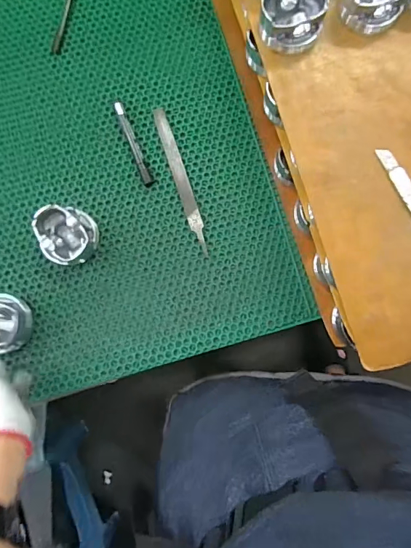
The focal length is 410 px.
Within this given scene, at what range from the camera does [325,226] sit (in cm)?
48.7

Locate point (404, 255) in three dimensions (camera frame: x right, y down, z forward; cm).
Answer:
(24.2, -2.3, 48.2)

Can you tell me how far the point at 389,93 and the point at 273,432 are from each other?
43.6 cm

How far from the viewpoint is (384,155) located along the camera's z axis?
48.5 centimetres

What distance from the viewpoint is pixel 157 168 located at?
61.1 centimetres

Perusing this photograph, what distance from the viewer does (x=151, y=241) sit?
0.61 m

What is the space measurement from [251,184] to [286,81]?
159 mm

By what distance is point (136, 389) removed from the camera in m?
1.38

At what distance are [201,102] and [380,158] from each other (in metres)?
0.29

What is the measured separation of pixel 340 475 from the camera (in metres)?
0.29

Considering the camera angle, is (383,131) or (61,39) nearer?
(383,131)

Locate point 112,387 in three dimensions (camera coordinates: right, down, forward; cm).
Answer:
(-29.8, 36.1, 138.3)

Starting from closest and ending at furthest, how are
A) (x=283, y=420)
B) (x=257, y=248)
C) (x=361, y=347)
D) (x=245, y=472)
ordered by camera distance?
(x=245, y=472) < (x=283, y=420) < (x=361, y=347) < (x=257, y=248)

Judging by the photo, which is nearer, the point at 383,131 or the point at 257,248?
the point at 383,131

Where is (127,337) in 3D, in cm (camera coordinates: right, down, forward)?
(-11.1, 9.0, 60.8)

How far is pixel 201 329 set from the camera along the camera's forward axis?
60.1cm

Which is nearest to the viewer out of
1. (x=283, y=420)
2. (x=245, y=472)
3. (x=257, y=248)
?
(x=245, y=472)

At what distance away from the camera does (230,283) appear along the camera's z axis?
0.60 metres

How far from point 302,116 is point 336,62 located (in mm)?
87

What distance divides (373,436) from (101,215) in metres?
0.46

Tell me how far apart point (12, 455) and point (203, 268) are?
313mm

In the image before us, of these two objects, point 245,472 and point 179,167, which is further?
point 179,167

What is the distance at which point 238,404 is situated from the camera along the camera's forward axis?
20.09 inches
